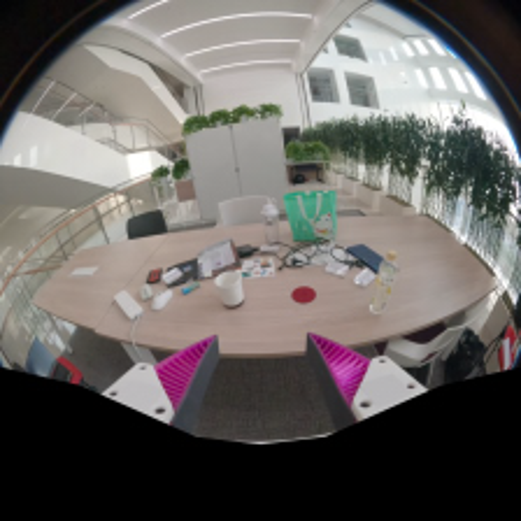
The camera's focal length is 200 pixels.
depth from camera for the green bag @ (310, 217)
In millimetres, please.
About 992 mm

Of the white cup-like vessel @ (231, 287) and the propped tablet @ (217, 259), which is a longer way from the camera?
The propped tablet

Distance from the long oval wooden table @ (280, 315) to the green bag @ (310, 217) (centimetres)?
About 55.0 cm

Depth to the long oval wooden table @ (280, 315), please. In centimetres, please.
About 66.0 cm

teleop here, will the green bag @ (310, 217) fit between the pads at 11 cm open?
No

